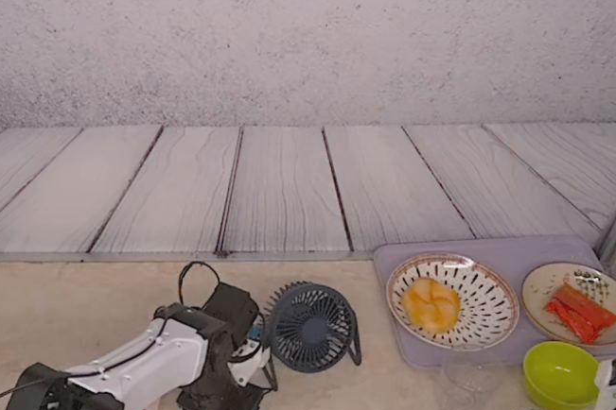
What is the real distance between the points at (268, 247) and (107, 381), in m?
0.70
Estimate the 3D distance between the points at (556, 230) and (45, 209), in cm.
87.7
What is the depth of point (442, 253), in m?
1.20
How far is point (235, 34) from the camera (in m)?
0.97
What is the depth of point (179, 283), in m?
0.91
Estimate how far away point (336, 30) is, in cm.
96.4
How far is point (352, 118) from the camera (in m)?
1.07
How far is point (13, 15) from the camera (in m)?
0.95
